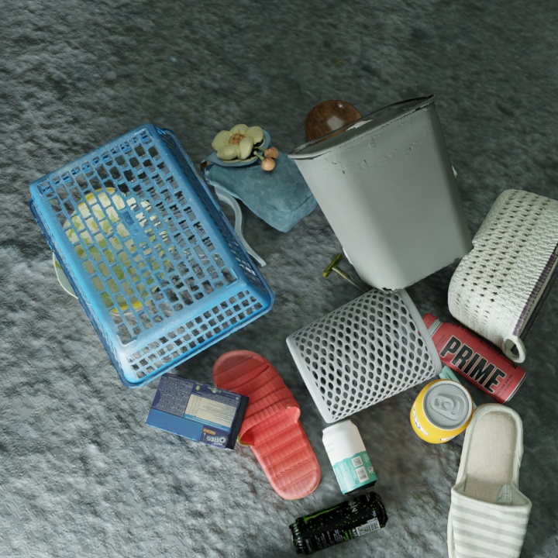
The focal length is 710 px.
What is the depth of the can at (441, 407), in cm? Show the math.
Edge pixels: (440, 378), (440, 443)
Real size parallel to the image plane ≈ 9.4 cm
Size in the image = 443 - 378 = 65 px
Depth = focal length × real size / size in the image = 710 × 9.4 / 65 = 102.7 cm
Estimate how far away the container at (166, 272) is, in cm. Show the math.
Edge pixels: (96, 148), (206, 348)
Real size parallel to the image plane ≈ 34.2 cm
Size in the image = √((206 - 96)² + (348 - 148)²) = 228 px
Depth = focal length × real size / size in the image = 710 × 34.2 / 228 = 106.5 cm
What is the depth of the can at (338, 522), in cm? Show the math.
Edge pixels: (292, 540), (385, 506)
Real size parallel to the image plane ≈ 14.1 cm
Size in the image = √((385 - 292)² + (540 - 506)²) = 99 px
Depth = focal length × real size / size in the image = 710 × 14.1 / 99 = 101.1 cm
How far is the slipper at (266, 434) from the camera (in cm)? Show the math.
Edge pixels: (237, 350), (298, 499)
Real size parallel to the image plane ≈ 24.0 cm
Size in the image = √((298 - 237)² + (499 - 350)²) = 161 px
Depth = focal length × real size / size in the image = 710 × 24.0 / 161 = 105.8 cm
